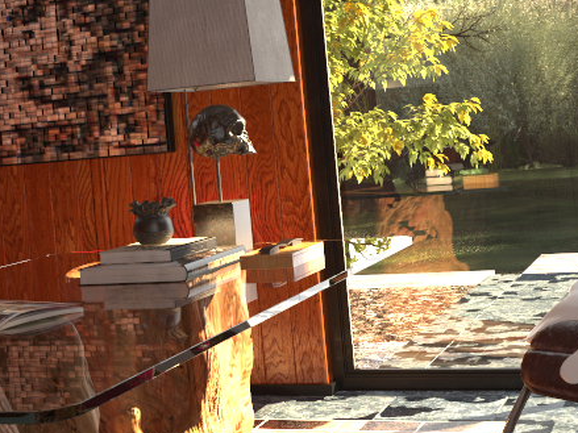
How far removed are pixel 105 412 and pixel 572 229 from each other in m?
1.82

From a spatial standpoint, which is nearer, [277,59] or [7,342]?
[7,342]

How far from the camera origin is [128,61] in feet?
14.2

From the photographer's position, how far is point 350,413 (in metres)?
3.96

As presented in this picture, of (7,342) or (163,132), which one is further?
(163,132)

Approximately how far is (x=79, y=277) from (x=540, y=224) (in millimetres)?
1752

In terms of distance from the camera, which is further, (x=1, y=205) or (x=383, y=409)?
(x=1, y=205)

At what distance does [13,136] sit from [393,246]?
80.2 inches

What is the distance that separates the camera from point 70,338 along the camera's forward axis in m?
2.03

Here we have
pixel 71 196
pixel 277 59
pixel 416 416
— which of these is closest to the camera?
pixel 277 59

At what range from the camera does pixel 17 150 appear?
14.8ft

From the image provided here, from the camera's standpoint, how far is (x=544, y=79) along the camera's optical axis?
3.96 m

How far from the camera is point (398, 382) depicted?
4228 mm

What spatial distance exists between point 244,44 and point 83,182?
1.67 meters

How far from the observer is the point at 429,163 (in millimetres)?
4126

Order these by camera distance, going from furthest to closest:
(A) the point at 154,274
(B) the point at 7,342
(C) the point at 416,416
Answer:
(C) the point at 416,416 > (A) the point at 154,274 > (B) the point at 7,342

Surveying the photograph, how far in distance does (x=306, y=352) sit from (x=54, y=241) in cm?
110

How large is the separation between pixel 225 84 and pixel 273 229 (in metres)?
1.00

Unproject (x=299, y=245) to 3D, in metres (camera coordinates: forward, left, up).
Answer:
(2.94, -0.03, -0.07)

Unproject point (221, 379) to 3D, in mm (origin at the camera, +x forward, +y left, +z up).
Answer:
(2954, 169, -403)

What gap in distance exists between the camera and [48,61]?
4.43 m

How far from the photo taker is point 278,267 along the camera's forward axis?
2.78 meters

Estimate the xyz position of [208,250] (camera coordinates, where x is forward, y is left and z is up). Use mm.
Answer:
(2928, 201, -84)
